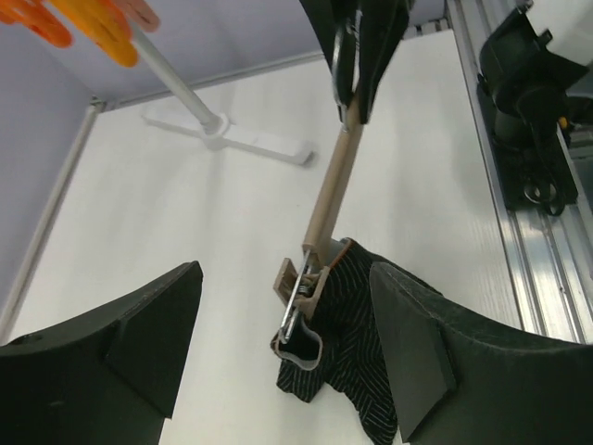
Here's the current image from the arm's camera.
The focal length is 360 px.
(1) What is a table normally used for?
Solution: It gives a flat surface to put things on or work at.
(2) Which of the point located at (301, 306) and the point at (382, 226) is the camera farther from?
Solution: the point at (382, 226)
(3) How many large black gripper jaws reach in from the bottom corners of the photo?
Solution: Two jaws.
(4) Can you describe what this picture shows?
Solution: A tan bar with metal parts at one end extends over a white table where a piece of dark cloth lies, with black gripper jaws in the foreground and other equipment around the edges.
